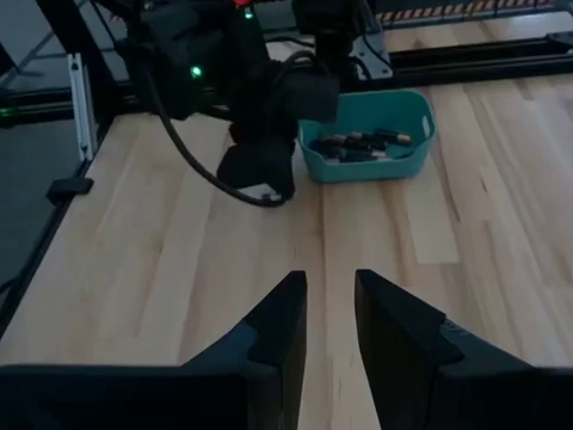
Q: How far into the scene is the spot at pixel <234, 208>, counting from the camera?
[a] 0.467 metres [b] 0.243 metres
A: a
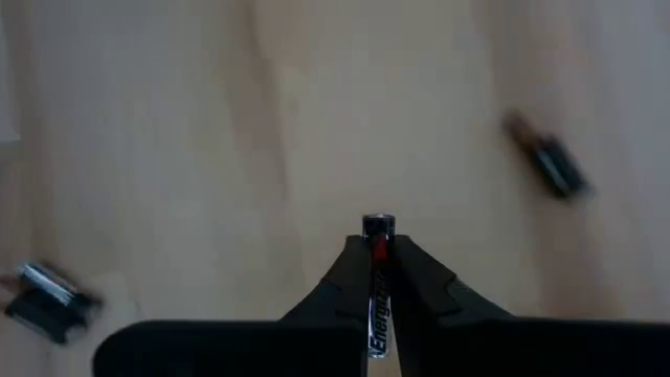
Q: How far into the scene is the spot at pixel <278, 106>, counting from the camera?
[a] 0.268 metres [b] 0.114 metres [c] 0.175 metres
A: c
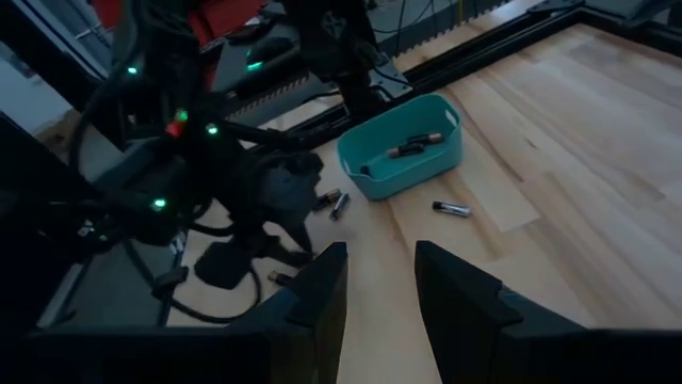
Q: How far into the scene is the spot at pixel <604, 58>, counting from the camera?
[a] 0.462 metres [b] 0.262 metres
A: a
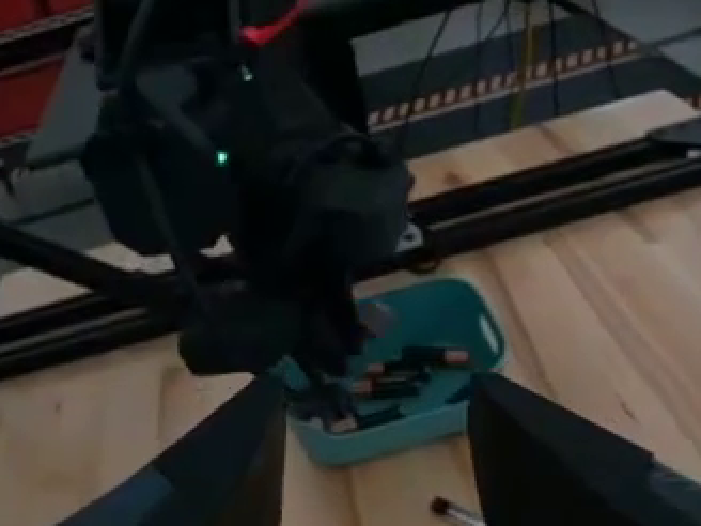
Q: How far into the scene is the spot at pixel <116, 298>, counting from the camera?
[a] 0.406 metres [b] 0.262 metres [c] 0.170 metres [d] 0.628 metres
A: d
